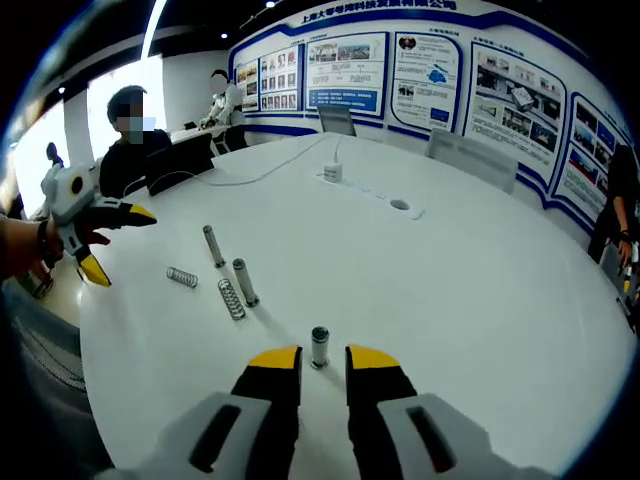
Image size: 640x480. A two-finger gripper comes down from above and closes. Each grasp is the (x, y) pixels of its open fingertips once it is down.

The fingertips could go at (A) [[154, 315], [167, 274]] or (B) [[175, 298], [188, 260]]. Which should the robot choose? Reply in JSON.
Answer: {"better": "B", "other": "finger_hits_object"}

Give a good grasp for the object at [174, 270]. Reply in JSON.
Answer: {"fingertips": [[174, 288], [189, 269]]}

